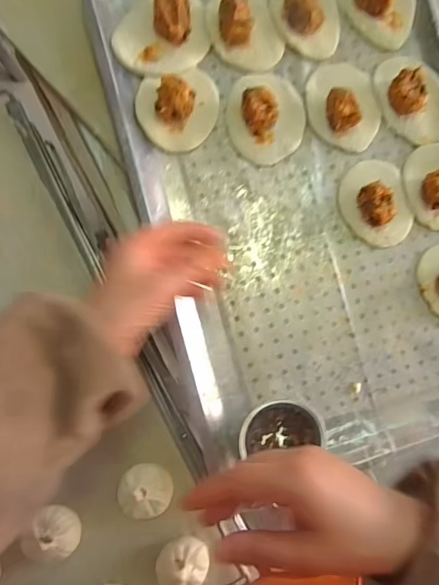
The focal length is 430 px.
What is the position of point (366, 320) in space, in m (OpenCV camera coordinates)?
(0.165, 0.032, 0.460)

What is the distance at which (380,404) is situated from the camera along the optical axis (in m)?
0.444

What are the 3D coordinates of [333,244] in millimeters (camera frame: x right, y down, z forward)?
(129, -52, 470)

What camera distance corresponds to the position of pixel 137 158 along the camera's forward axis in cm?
46.5

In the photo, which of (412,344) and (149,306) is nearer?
(149,306)

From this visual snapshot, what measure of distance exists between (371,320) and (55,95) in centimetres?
41.5

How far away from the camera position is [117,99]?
1.544 feet

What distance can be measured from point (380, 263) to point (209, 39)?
1.011 ft

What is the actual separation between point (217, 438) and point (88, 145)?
342 mm

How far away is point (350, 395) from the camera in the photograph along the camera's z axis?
44.6 centimetres

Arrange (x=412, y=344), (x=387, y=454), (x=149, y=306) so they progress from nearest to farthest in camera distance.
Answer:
(x=149, y=306)
(x=387, y=454)
(x=412, y=344)

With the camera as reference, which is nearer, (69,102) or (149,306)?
(149,306)

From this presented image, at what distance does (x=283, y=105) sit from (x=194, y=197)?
14.0 centimetres

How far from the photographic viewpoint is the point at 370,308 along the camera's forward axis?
1.512ft

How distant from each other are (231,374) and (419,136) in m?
0.344

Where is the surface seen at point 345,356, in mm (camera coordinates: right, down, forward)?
(140, 72, 455)

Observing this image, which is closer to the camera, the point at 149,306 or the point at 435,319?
the point at 149,306

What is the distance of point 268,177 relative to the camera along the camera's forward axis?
479 millimetres

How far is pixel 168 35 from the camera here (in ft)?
1.561

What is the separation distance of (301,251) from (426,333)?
0.560 ft

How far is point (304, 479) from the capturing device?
23.8 centimetres

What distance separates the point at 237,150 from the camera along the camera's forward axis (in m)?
0.479

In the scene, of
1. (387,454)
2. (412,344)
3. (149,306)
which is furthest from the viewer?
(412,344)
